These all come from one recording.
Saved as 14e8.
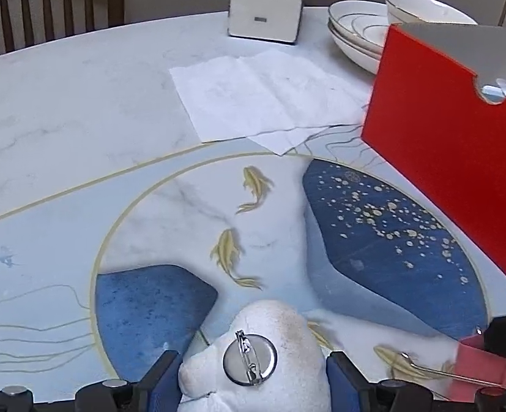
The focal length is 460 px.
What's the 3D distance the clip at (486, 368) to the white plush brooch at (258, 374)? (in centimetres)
about 11.1 cm
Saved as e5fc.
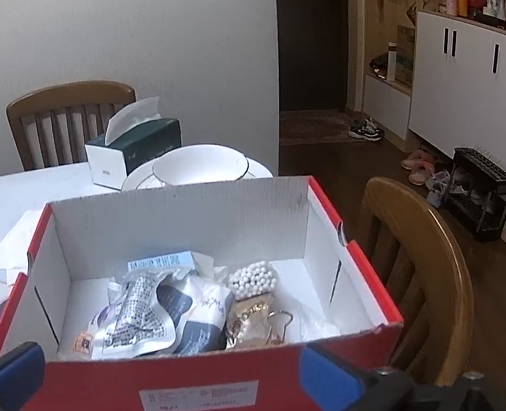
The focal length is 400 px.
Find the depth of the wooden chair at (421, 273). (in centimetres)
about 50.8 cm
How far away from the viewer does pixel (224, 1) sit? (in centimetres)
about 120.1 cm
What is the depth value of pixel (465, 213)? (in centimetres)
about 192.4 cm
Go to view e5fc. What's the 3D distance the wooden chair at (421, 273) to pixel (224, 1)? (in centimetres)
about 106.3 cm
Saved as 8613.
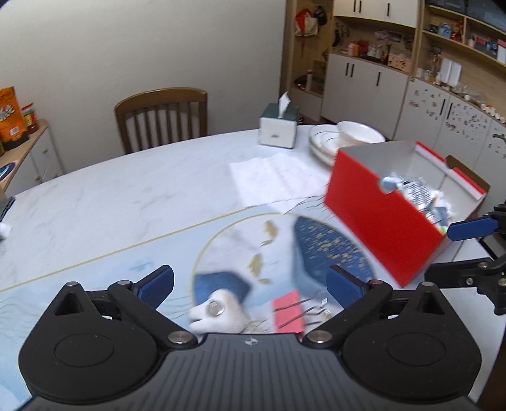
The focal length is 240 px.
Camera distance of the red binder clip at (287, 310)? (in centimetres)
about 24.1 cm
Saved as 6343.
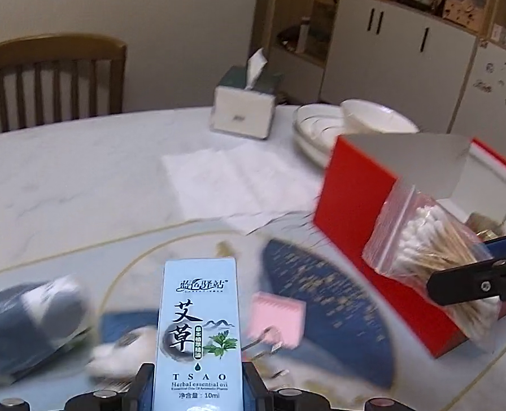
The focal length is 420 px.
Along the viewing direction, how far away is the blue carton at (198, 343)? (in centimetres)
about 13.7 cm
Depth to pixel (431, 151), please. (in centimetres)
about 51.6 cm
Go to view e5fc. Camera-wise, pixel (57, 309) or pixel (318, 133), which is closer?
pixel (57, 309)
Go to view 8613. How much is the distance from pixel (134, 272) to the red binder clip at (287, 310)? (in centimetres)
about 20.0 cm
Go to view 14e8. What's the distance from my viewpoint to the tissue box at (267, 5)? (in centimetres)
about 51.2 cm
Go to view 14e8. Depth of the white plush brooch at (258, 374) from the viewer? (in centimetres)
about 13.9 cm
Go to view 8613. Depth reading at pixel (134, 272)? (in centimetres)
about 28.0 cm
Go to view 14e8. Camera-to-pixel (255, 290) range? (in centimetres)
about 26.1 cm
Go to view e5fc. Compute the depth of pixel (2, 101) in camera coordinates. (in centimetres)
about 114.0 cm
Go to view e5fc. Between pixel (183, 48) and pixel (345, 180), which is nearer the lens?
pixel (183, 48)
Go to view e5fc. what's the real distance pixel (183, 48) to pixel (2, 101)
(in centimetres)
about 63.3 cm
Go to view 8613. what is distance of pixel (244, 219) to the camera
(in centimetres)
about 36.8 cm
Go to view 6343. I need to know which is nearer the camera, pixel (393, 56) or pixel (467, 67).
pixel (467, 67)
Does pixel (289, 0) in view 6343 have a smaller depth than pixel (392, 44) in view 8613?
no
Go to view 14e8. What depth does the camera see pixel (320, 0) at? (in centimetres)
about 279.9 cm
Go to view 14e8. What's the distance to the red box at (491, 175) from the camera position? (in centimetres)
about 28.2 cm
